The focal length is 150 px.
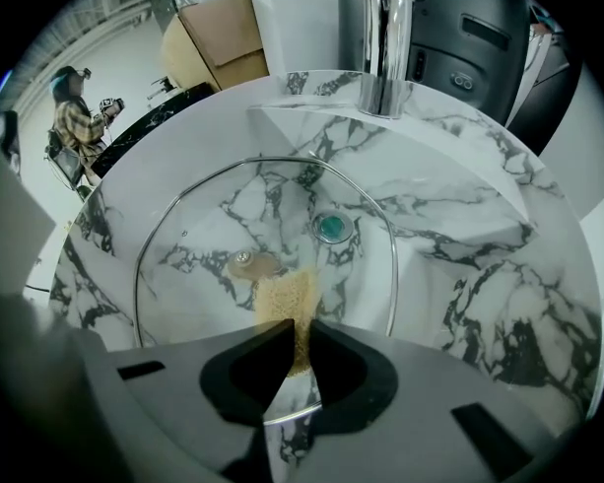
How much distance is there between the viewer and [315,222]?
0.217m

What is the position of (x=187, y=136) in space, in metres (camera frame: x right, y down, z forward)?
(-0.159, -0.148, 0.153)

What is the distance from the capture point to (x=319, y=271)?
178mm

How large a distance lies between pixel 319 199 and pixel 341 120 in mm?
127

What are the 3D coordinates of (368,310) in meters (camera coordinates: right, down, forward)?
(0.074, 0.077, 0.148)

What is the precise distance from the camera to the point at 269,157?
0.259m

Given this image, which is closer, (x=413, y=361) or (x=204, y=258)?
(x=413, y=361)

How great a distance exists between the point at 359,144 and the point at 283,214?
0.143 metres

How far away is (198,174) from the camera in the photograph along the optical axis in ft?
0.654

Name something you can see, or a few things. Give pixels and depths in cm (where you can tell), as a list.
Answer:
- tan sponge (287, 293)
- marble sink (476, 239)
- glass pot lid (211, 215)
- tap (383, 51)
- drain (331, 227): 21.0 cm

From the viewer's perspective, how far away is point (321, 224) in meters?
0.214

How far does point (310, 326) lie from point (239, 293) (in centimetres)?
11.6

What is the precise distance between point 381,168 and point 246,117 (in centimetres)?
22.7

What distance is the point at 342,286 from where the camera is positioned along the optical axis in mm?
166

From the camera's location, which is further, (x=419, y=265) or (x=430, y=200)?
(x=419, y=265)

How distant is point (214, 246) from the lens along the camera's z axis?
0.699 ft

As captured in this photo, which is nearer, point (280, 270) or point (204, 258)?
point (280, 270)

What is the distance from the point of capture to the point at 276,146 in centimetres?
22.3
